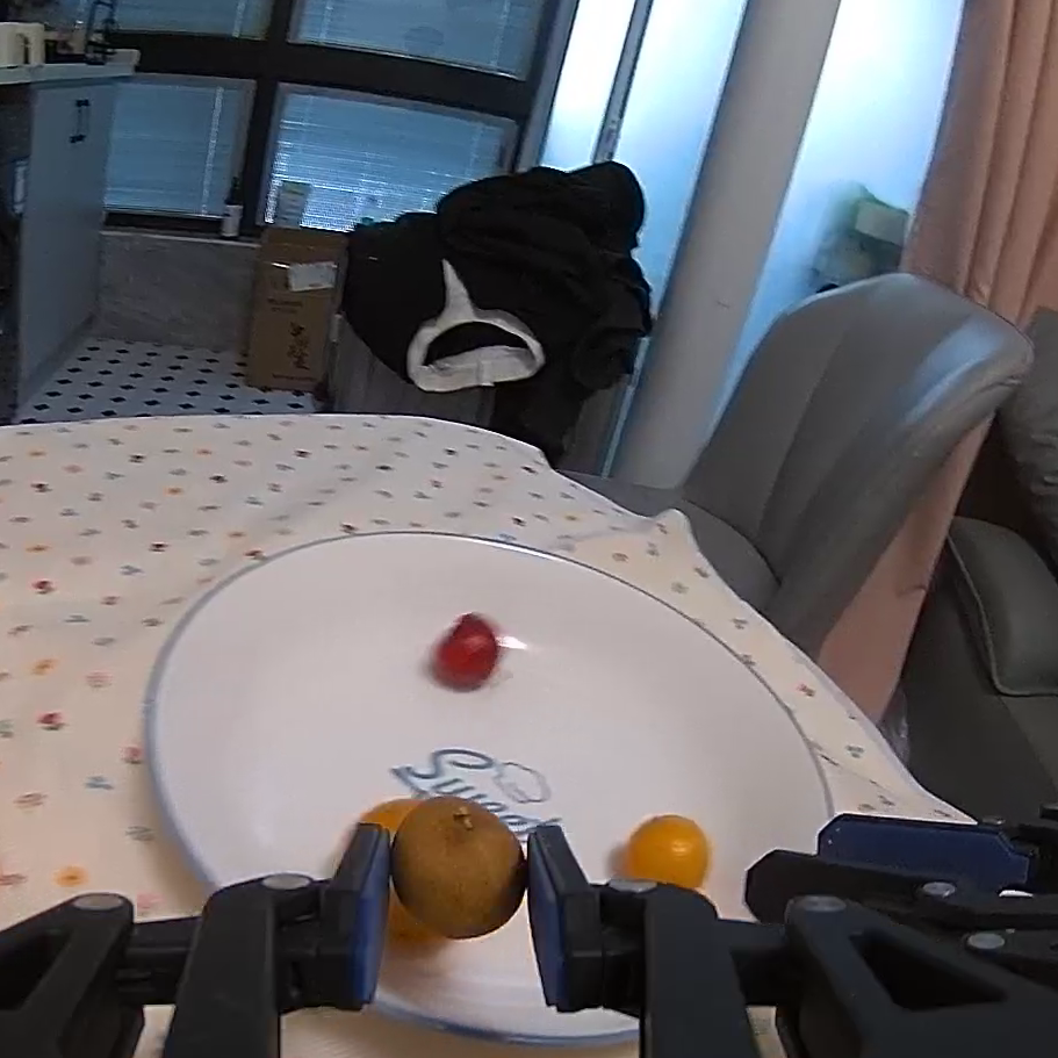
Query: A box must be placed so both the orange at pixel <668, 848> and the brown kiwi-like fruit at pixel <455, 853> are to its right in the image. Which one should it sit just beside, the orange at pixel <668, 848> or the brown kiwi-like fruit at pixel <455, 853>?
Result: the brown kiwi-like fruit
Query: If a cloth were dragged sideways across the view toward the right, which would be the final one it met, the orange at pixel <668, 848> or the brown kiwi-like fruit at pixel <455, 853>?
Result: the orange
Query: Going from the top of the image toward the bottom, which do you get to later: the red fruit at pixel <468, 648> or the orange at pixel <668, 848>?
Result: the orange
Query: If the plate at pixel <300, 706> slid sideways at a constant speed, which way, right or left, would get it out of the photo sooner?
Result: left
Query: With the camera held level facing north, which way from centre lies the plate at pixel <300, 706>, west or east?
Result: west
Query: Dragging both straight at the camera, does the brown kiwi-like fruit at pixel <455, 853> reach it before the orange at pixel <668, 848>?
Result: yes
